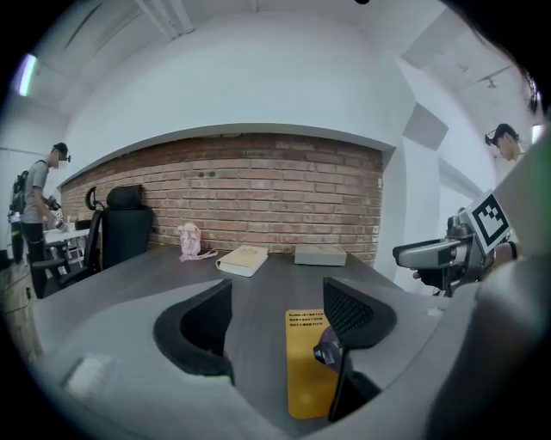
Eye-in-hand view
closest to lens, pixel column 165, row 265 or pixel column 290, row 251 = Pixel column 165, row 265.
pixel column 277, row 166 → pixel column 346, row 225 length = 0.530 m.
depth of pixel column 346, row 225 = 0.724 m.
pixel column 277, row 166 z-depth = 0.684 m.
3D distance between pixel column 290, row 251 and pixel column 216, row 251 = 0.422 m.
dist pixel column 368, row 215 to pixel column 165, row 265 = 1.130 m.
